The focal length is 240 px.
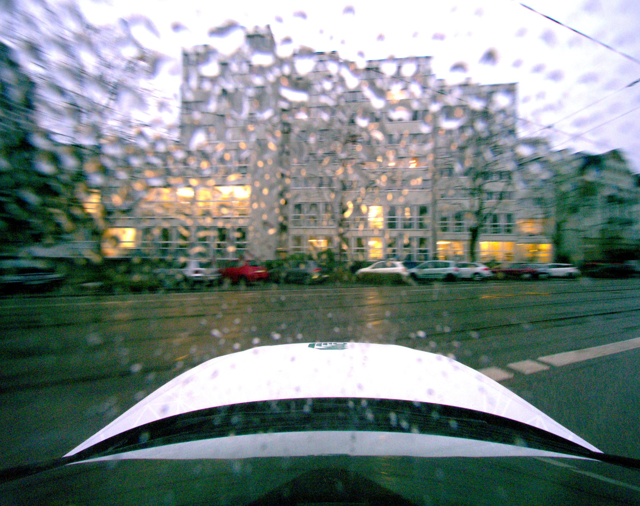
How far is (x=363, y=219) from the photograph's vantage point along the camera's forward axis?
33324mm

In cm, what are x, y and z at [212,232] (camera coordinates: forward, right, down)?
(2139, -998, -172)

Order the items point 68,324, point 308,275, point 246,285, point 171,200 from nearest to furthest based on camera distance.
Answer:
point 68,324
point 246,285
point 308,275
point 171,200

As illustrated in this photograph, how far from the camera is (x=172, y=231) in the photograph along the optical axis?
861 inches

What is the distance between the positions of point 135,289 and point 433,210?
27.9 metres

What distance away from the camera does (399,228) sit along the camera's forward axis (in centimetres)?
2828

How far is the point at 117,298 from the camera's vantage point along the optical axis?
8.53 metres

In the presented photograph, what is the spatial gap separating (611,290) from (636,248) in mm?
44832

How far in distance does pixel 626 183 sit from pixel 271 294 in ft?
209

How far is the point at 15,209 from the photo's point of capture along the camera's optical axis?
13.1 metres

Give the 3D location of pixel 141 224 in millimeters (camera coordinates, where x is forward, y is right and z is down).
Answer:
(22078, -16918, -2493)

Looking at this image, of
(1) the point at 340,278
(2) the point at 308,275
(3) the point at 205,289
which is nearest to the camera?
(3) the point at 205,289

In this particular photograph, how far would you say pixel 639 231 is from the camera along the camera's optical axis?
43395 millimetres

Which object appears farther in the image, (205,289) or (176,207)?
(176,207)

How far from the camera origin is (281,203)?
105 feet

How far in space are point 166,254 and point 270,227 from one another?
32.2 feet

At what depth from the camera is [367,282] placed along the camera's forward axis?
1488 centimetres

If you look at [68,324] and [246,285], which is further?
[246,285]

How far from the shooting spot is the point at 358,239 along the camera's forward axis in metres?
33.7

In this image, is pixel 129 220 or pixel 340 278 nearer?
pixel 340 278

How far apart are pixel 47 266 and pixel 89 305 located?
5276mm

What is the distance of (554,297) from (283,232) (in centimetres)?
2774

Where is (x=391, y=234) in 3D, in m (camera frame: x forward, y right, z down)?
(28.25, 7.88, -2.00)
